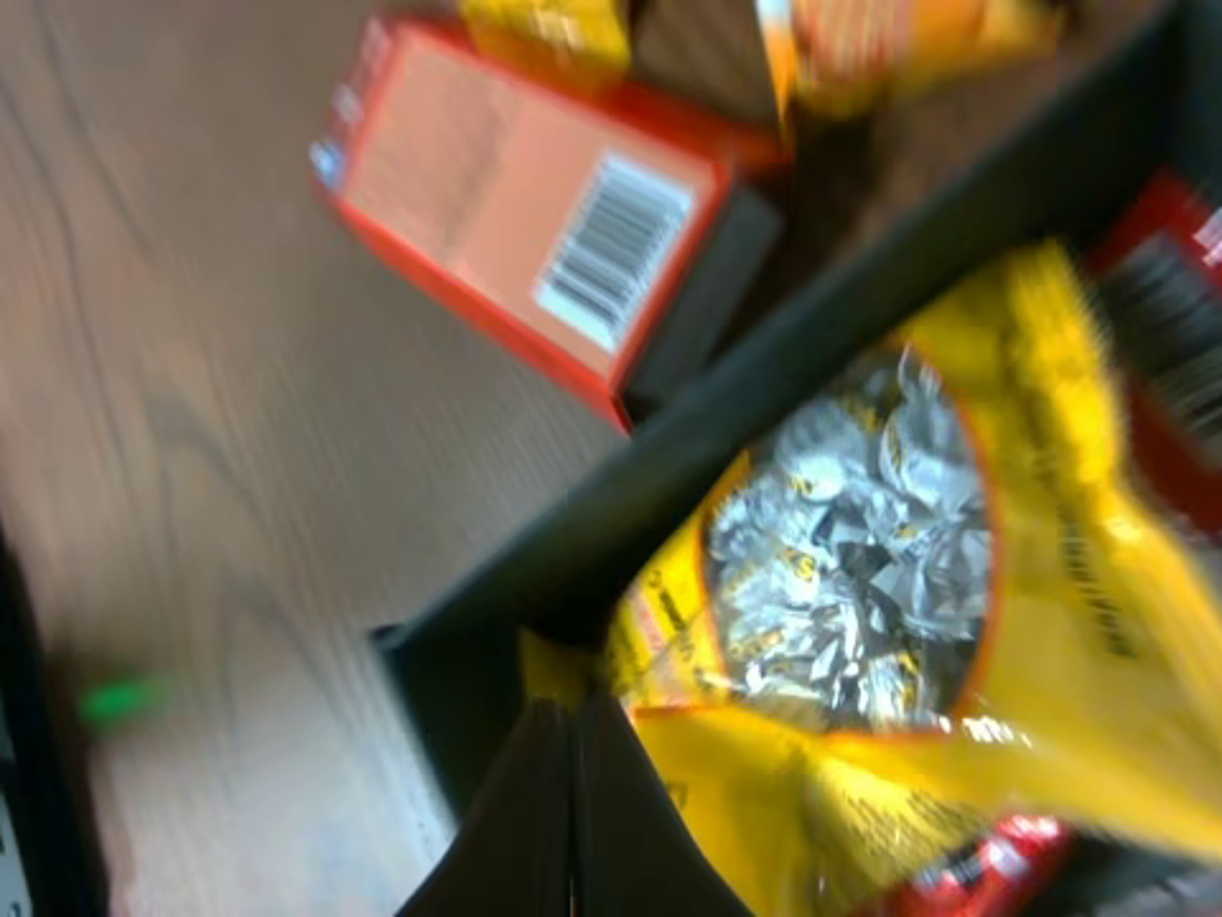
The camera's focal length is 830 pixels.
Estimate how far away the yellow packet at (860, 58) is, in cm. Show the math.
Physical size ≈ 5.7 cm
Edges: (767, 58), (1019, 58)
Size in pixels = 1019 − 767 = 252 px
Depth = focal length × physical size ÷ size in pixels = 830 × 5.7 ÷ 252 = 18.8 cm
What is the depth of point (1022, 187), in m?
0.13
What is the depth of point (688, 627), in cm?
17.3
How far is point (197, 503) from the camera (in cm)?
36.4
